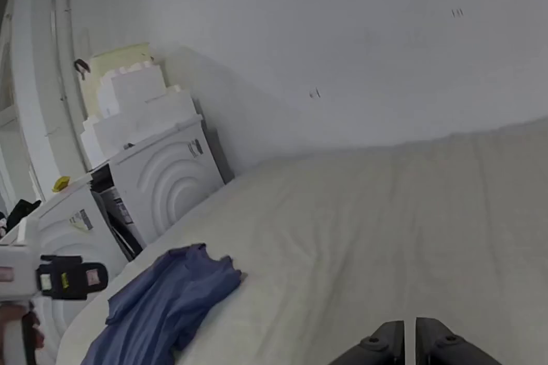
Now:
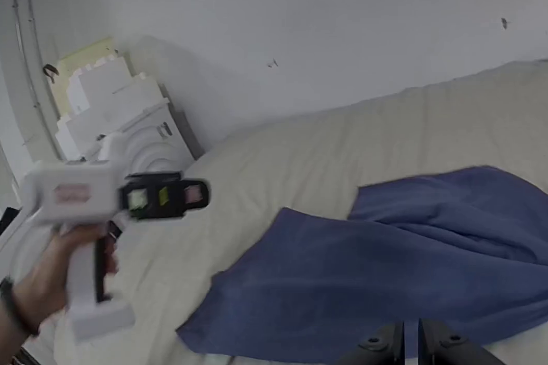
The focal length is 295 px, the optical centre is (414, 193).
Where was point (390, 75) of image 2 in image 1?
[435, 117]
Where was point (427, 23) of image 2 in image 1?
[477, 68]
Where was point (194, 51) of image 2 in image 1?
[233, 71]
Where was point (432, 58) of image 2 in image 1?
[479, 104]
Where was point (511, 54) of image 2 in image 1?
out of view
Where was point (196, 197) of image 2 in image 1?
moved
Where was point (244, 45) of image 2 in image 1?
[286, 72]
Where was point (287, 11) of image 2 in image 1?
[335, 41]
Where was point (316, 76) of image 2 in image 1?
[359, 112]
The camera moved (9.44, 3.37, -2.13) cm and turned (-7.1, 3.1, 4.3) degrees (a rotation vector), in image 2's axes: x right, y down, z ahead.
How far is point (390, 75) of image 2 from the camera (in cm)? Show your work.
Match in image 1: (435, 117)
Lens distortion: too large to triangulate
Depth by eye ≈ 115.6 cm
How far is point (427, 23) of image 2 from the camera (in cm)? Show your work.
Match in image 1: (477, 68)
Lens distortion: too large to triangulate
Depth by eye ≈ 103.2 cm
